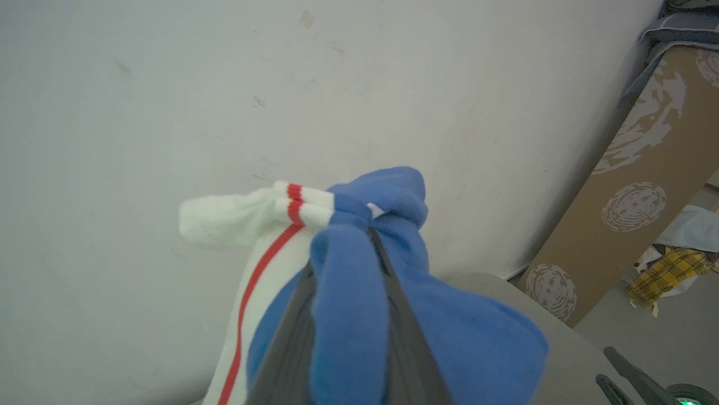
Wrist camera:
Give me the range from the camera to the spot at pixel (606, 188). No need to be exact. 843mm.
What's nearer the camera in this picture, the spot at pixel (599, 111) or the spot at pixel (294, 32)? The spot at pixel (294, 32).
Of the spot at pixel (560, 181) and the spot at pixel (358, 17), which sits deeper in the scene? The spot at pixel (560, 181).
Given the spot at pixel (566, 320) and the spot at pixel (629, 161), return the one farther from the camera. The spot at pixel (566, 320).
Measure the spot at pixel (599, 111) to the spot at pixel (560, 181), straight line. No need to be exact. 244mm.
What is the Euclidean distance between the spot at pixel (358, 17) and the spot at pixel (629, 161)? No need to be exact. 937mm.
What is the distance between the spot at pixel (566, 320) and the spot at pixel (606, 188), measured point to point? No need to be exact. 532mm.
